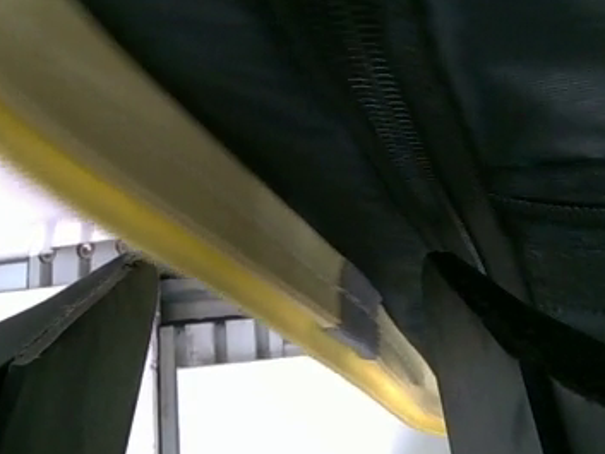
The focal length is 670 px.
The surface at <197, 386> vs the surface at <45, 340>: is the first one nearer the camera?
a) Yes
b) No

b)

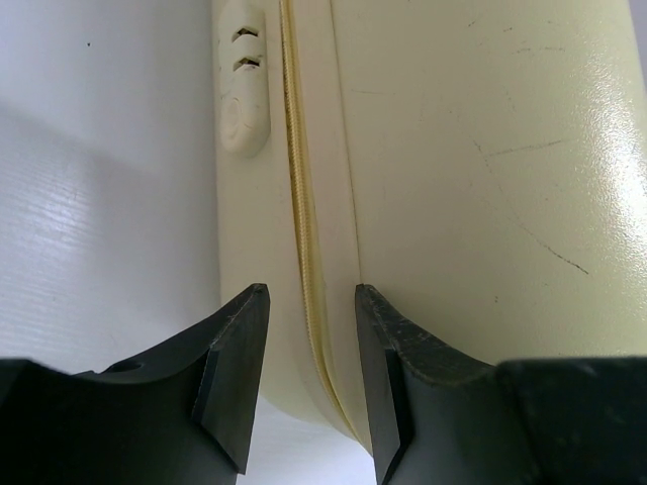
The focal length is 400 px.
The surface at <287, 279> vs the surface at <397, 442>: is the first one nearer the camera?
a) No
b) Yes

a)

